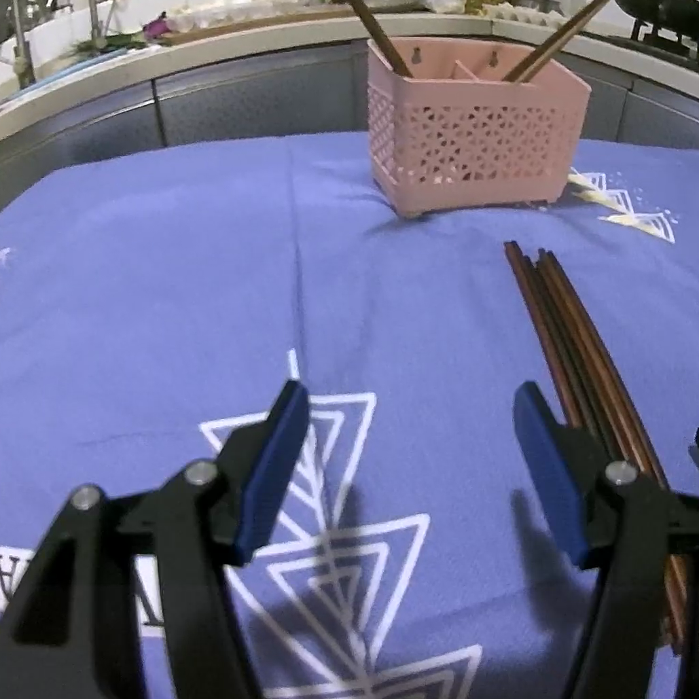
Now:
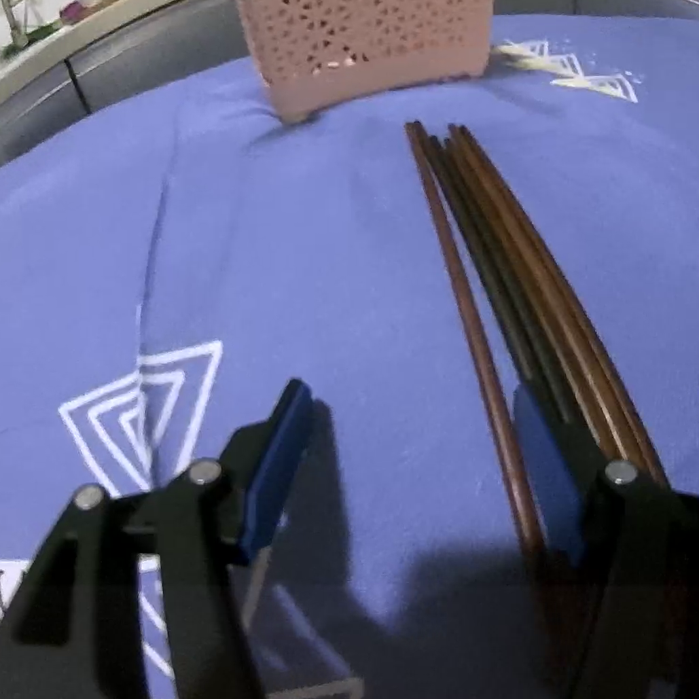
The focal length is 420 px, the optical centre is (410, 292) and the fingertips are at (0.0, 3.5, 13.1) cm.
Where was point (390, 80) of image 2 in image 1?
[489, 198]
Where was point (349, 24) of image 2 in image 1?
[471, 147]
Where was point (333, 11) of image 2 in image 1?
[462, 135]
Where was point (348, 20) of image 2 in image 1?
[471, 144]
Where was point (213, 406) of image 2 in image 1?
[368, 444]
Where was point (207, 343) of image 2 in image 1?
[362, 393]
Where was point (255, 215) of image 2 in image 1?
[389, 296]
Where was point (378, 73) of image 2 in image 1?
[481, 190]
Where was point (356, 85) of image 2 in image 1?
[463, 198]
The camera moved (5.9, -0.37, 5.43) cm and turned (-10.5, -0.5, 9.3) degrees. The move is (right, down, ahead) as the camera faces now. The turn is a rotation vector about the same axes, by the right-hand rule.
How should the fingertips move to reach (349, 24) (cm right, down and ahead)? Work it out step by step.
In image 1: (471, 147)
Lens distortion: too large to triangulate
Estimated depth ≈ 20.3 cm
Right of the camera ≈ -3.5 cm
Down from the camera ≈ -15.3 cm
Offset = (right, down, depth) − fingertips = (-3.5, -15.3, 20.3) − (0.0, 3.5, 13.1) = (-3.5, -18.8, 7.2) cm
Between the fingers? no
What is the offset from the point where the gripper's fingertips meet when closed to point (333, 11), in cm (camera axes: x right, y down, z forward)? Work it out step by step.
In image 1: (462, 135)
Lens distortion: too large to triangulate
Estimated depth ≈ 19.4 cm
Right of the camera ≈ -4.3 cm
Down from the camera ≈ -15.7 cm
Offset = (right, down, depth) − fingertips = (-4.3, -15.7, 19.4) − (0.0, 3.5, 13.1) = (-4.3, -19.2, 6.3) cm
Between the fingers? no
